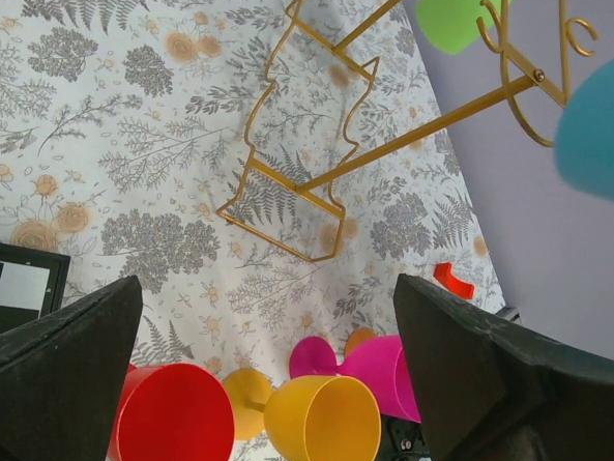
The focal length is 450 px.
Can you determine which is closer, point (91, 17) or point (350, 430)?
point (350, 430)

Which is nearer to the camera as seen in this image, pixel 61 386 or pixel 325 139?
pixel 61 386

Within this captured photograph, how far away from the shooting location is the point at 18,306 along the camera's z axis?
358mm

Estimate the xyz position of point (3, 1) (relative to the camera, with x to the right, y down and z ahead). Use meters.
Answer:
(-0.300, -0.227, 0.415)

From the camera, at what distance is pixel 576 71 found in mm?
715

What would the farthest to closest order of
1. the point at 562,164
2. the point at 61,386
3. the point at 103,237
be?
the point at 103,237
the point at 562,164
the point at 61,386

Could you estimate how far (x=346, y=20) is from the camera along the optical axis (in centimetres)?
74.0

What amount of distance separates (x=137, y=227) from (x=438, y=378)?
0.41 m

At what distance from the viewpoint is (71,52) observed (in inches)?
17.64

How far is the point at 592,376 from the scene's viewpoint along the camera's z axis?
66 mm

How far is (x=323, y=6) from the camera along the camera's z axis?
2.335ft

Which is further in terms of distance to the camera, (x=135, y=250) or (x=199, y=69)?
(x=199, y=69)

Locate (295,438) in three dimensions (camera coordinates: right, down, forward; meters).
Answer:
(-0.009, 0.163, 0.348)

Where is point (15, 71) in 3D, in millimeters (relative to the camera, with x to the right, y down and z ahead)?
(-284, -154, 409)

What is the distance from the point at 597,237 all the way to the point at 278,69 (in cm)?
58.2

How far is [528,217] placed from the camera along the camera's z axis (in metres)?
0.82

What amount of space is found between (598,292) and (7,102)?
0.89 m

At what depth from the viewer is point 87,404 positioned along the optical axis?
102 millimetres

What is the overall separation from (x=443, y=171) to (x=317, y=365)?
44.8cm

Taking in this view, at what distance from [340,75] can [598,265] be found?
528 mm

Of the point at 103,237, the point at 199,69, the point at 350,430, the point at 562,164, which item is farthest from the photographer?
the point at 199,69

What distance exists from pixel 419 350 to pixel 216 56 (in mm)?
529

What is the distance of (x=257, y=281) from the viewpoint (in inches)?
21.09
